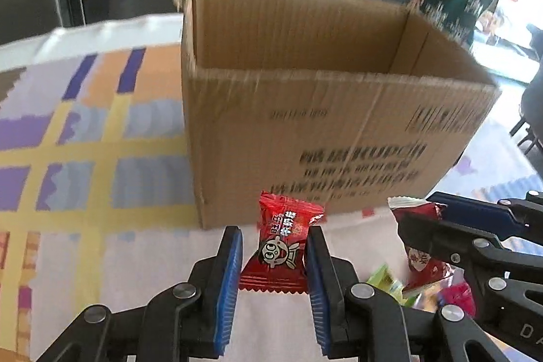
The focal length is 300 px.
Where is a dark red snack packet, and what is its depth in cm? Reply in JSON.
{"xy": [277, 268], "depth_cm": 11.2}
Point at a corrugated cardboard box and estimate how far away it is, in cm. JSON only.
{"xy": [342, 103], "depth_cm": 15.7}
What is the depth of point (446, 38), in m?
0.234
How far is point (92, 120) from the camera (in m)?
0.313
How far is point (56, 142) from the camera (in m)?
0.282
